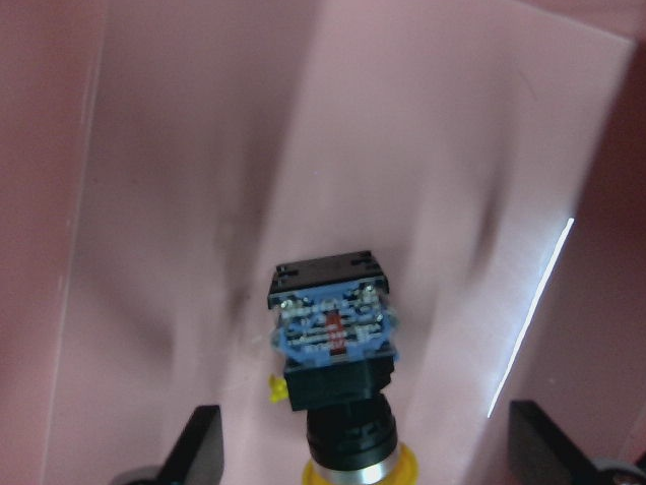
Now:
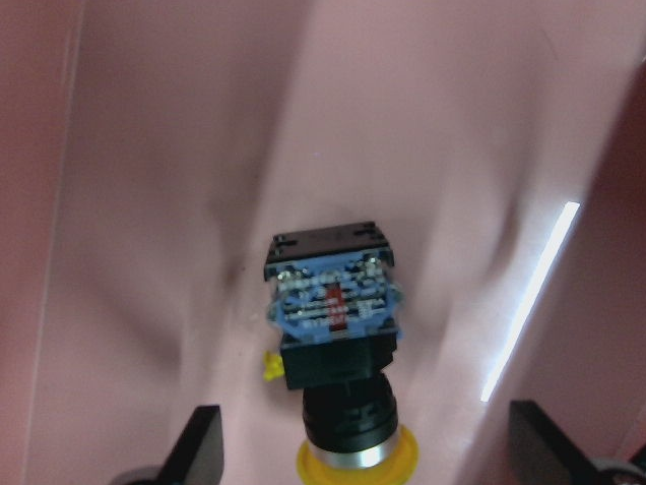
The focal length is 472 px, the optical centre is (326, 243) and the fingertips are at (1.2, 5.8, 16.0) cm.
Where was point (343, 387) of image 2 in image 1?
[344, 408]
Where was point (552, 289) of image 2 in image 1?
[545, 307]
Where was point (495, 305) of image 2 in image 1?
[487, 325]
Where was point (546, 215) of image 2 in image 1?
[533, 240]
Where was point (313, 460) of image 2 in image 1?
[317, 478]
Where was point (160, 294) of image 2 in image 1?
[170, 322]
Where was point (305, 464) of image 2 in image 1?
[309, 483]
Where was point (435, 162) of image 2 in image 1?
[423, 193]
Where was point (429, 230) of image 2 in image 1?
[419, 255]
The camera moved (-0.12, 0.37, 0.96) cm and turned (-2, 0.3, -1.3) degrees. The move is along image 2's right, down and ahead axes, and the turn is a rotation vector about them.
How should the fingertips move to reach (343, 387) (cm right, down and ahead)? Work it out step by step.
In image 1: (344, 408)
Lens distortion: small
Without the rotation = (344, 408) rotated by (2, -0.3, 1.3) degrees = (338, 390)
Parallax in x = 338 − 343 = -5 px, too small to triangulate
Estimated depth ≈ 13.1 cm
Right of the camera = (x − centre x) × depth / focal length = (343 − 326) × 13.1 / 472 = 0.5 cm
Down from the camera = (y − centre y) × depth / focal length = (387 − 243) × 13.1 / 472 = 4.0 cm
From the fingertips = (right, down, depth) − fingertips = (0.5, 4.0, 13.1) − (1.2, 5.8, 16.0) = (-0.7, -1.8, -2.9) cm
Between the fingers? no
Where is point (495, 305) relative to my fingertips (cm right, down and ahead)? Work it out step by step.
In image 1: (487, 325)
Lens distortion: small
Without the rotation = (487, 325) rotated by (2, -0.3, 1.3) degrees = (482, 312)
Parallax in x = 482 − 495 = -13 px
Pixels from centre = 482 − 326 = 156 px
Depth = (focal length × move right − pixels from centre × move ahead) / parallax = (472 × (-0.12) − 156 × 0.96) / (-13) = (-56.64 − 149.76) / (-13) = -206.4 / (-13) = 15.9 cm
Right of the camera = (x − centre x) × depth / focal length = (495 − 326) × 15.9 / 472 = 5.7 cm
Down from the camera = (y − centre y) × depth / focal length = (305 − 243) × 15.9 / 472 = 2.1 cm
From the fingertips = (right, down, depth) − fingertips = (5.7, 2.1, 15.9) − (1.2, 5.8, 16.0) = (4.5, -3.7, -0.1) cm
Between the fingers? no
